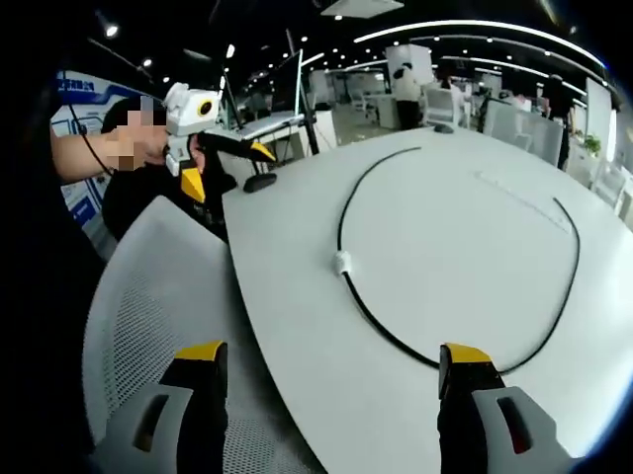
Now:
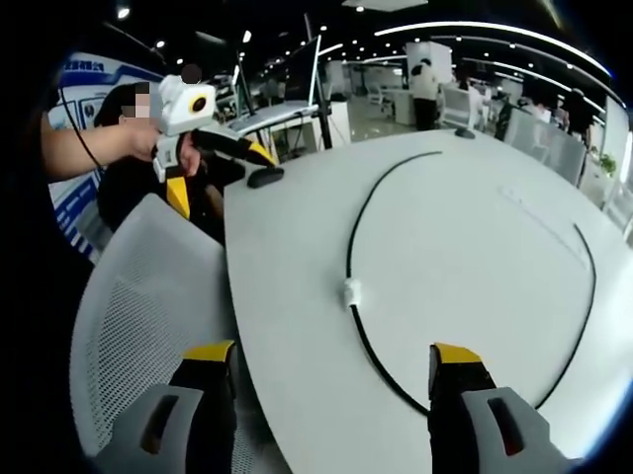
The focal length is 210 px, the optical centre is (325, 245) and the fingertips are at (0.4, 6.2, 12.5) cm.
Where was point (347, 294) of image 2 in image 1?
[339, 264]
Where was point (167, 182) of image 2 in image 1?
[182, 173]
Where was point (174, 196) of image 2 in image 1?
[189, 184]
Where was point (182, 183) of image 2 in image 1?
[196, 172]
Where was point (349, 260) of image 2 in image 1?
[339, 238]
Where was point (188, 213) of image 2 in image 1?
[203, 198]
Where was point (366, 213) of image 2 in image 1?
[353, 202]
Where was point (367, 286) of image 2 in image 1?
[358, 260]
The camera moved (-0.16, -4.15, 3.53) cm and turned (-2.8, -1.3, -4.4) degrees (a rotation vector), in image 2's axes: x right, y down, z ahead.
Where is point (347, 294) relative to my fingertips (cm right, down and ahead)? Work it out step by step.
Match in image 1: (339, 264)
Lens distortion: small
With the camera's turn undone = (339, 264) rotated by (2.8, 1.3, 4.4) degrees = (343, 255)
Parallax in y = 255 - 294 = -39 px
Pixels from centre = 255 - 245 = 10 px
Depth = (focal length · move down - pixels from centre · move ahead) / parallax = (210 · (-4.15) - 10 · 3.53) / (-39) = (-871.5 - 35.3) / (-39) = -906.8 / (-39) = 23.3 cm
Right of the camera ≈ 2.4 cm
Down from the camera ≈ 5.6 cm
Offset = (right, down, depth) - fingertips = (2.4, 5.6, 23.3) - (0.4, 6.2, 12.5) = (2.0, -0.6, 10.8) cm
Would the fingertips close on that exact spot? no
